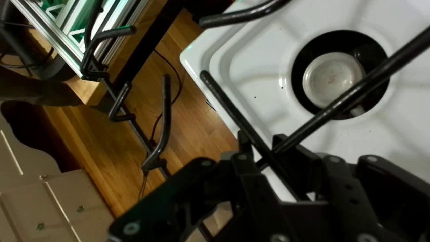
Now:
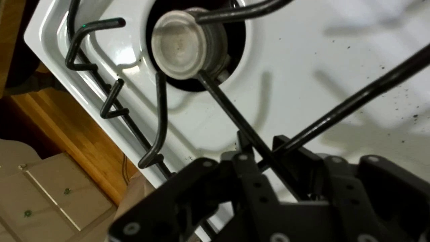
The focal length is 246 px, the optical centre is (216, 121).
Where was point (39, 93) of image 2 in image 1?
[72, 108]
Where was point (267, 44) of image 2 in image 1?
[408, 89]
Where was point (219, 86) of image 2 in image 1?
[356, 118]
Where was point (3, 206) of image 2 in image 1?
[19, 215]
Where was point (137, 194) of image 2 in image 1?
hidden
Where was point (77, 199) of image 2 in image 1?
[88, 219]
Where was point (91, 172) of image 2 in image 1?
[105, 193]
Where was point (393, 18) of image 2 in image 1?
out of view
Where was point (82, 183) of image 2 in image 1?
[94, 203]
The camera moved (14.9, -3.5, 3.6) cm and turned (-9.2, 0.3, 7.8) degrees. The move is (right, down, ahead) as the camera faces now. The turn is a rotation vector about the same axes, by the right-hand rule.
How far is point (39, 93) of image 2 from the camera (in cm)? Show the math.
In image 1: (72, 108)
Lens distortion: small
Corrected for the turn = (72, 108) rotated by (9.2, -0.3, -7.8) degrees = (65, 88)
Shift in x = 65 - 39 = 26 px
Pixels from centre = 65 - 216 = -151 px
Depth = (focal length * move right - pixels from centre * move ahead) / shift = (246 * 14.9 - (-151) * 3.6) / 26 = (3665.4 - (-543.6)) / 26 = 4209 / 26 = 161.9 cm
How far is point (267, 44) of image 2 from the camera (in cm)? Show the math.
In image 1: (408, 89)
Lens distortion: small
Corrected for the turn = (408, 89) rotated by (9.2, -0.3, -7.8) degrees = (405, 21)
Shift in x = 405 - 267 = 138 px
Pixels from centre = 405 - 216 = 189 px
Depth = (focal length * move right - pixels from centre * move ahead) / shift = (246 * 14.9 - 189 * 3.6) / 138 = (3665.4 - 680.4) / 138 = 2985 / 138 = 21.6 cm
